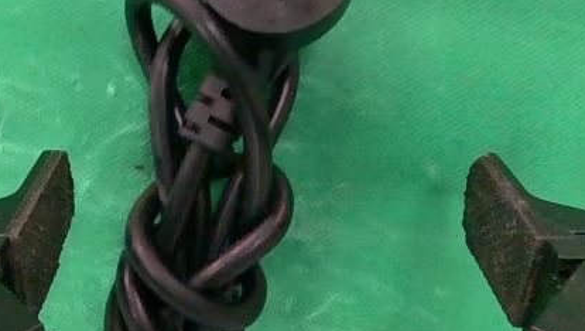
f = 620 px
Input: What's the depth of the point at (264, 178) in this frame? No need to be exact. Reply in plain English.
Output: The camera's distance to the point at (264, 178) comes out to 146mm.
Input: how far is the point at (291, 299) from the point at (129, 294) in real life
No need to be exact. Reply in plain English.
Output: The point at (129, 294) and the point at (291, 299) are 55mm apart.
Input: How long would a straight line from the point at (264, 178) to the point at (544, 244) be? No need to be exact. Reply in plain English.
Output: The vector from the point at (264, 178) to the point at (544, 244) has a length of 60mm.
Input: Could you tell me how far apart the point at (376, 74) and the point at (478, 128) really are? No need to be exact. Reply in plain English.
Output: The point at (376, 74) and the point at (478, 128) sit about 34mm from each other.
Input: Identify the one closer to the camera: the point at (489, 221) or the point at (291, 299). Reply in plain English.
Output: Looking at the point at (489, 221) and the point at (291, 299), the camera sits closer to the point at (489, 221).
